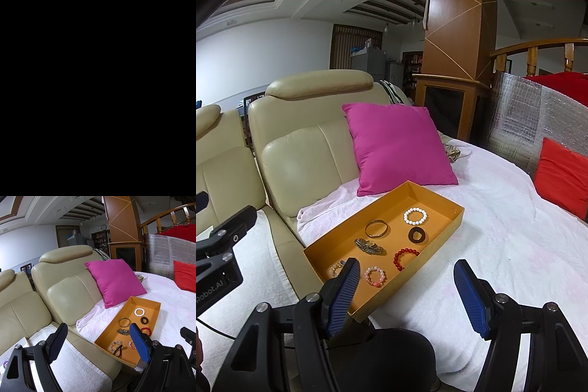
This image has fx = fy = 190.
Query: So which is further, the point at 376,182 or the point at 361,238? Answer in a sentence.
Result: The point at 376,182 is the farther one.
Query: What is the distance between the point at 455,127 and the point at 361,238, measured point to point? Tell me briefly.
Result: Approximately 93.3cm.
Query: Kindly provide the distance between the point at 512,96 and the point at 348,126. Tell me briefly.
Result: Best guess: 99.8cm.
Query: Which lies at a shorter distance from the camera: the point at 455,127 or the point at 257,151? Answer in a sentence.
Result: The point at 257,151 is the nearer one.
